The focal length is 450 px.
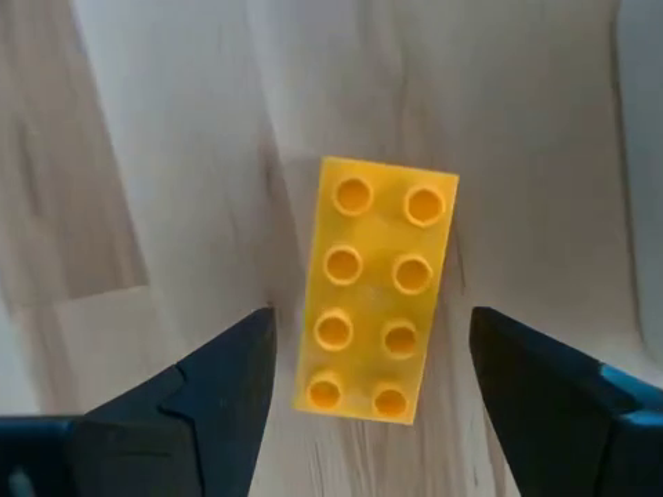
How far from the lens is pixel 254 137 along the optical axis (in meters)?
0.121

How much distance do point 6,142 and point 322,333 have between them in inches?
3.94

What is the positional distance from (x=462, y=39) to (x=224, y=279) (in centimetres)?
9.1

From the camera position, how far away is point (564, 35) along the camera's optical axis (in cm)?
11.5

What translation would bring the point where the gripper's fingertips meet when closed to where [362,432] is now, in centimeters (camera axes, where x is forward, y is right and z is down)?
(2.7, -0.2, 3.7)

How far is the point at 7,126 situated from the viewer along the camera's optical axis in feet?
0.395

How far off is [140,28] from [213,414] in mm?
102

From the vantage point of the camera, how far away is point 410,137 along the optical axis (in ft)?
0.395

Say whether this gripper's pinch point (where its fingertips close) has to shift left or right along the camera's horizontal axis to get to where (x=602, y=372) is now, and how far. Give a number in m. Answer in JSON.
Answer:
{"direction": "right", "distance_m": 0.032}

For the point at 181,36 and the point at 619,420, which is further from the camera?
the point at 181,36

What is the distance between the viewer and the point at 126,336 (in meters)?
0.131

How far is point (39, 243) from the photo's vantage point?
12.6cm

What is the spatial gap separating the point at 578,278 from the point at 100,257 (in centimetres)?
13.6

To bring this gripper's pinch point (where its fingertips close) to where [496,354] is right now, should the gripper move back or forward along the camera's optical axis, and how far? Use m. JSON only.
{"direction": "back", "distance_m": 0.019}

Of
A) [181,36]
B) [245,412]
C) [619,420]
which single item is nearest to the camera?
[619,420]

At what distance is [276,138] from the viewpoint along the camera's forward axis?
0.121 m

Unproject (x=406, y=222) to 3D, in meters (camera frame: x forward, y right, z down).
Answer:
(0.102, 0.017, -0.006)

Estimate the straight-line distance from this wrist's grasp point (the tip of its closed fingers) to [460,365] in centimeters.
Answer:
3.8

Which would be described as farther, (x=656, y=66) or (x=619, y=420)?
(x=656, y=66)

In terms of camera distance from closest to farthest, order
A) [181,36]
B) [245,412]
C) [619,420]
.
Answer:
[619,420], [245,412], [181,36]

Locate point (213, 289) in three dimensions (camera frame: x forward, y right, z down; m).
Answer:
(0.128, -0.034, 0.012)

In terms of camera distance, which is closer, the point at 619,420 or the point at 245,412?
the point at 619,420

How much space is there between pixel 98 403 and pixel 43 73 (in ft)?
0.311

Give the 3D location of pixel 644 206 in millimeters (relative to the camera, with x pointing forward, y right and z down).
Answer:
(123, 87, -12)

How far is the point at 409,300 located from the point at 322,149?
0.047m

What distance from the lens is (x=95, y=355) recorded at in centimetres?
13.2

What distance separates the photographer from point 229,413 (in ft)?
0.235
